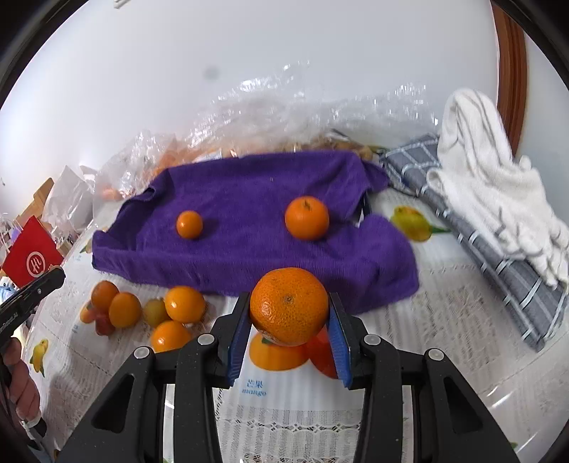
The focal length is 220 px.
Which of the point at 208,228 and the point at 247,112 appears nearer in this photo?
the point at 208,228

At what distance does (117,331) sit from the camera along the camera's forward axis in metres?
0.163

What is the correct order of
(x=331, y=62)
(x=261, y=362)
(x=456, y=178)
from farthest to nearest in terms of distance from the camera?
(x=331, y=62)
(x=456, y=178)
(x=261, y=362)

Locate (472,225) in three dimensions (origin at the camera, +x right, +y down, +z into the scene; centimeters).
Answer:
(18.6, -1.7, 16.5)

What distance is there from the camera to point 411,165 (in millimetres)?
245

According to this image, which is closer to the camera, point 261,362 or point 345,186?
point 261,362

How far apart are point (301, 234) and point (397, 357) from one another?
145 mm

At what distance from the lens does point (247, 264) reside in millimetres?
160

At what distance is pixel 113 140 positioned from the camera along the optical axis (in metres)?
0.408

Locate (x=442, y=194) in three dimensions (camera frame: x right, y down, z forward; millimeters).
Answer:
(171, -53, 198)

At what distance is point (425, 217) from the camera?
0.738 feet

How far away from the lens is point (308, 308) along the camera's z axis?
98mm

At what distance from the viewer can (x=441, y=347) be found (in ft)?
0.399

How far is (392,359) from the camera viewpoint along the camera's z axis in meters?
0.063

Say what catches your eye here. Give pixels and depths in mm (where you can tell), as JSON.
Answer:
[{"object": "plastic bags", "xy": [285, 118], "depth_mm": 315}, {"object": "purple towel", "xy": [249, 256]}]

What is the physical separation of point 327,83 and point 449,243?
318 millimetres

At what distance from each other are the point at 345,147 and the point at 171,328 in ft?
1.079

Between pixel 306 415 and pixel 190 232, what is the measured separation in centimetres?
20.7
